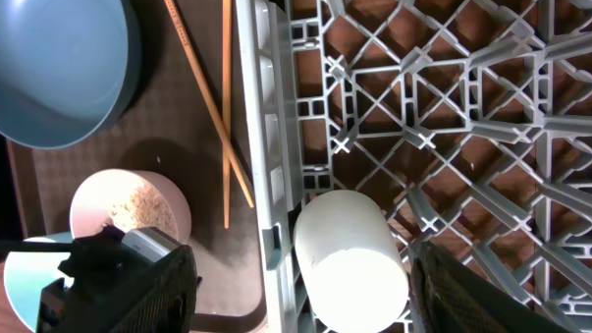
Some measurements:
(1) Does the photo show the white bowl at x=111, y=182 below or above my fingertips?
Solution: The white bowl at x=111, y=182 appears above the fingertips in the photo.
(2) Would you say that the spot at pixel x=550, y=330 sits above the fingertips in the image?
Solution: No.
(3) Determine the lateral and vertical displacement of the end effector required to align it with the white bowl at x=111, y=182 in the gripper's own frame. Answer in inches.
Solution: The sideways and vertical offset from the gripper's axis to the white bowl at x=111, y=182 is 7.4 in to the left and 3.4 in down.
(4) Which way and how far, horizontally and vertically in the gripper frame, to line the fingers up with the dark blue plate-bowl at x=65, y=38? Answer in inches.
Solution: The gripper should go 9.9 in to the left and 1.7 in up.
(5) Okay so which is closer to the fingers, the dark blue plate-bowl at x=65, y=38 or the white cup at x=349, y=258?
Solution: I'd say the white cup.
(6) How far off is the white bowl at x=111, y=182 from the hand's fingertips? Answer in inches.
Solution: I'd put it at 11.4 in.
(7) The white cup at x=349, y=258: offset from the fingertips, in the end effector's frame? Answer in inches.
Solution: In the end effector's own frame, reaching the white cup at x=349, y=258 takes a move of 1.1 in to the right, 2.3 in down and 2.7 in forward.
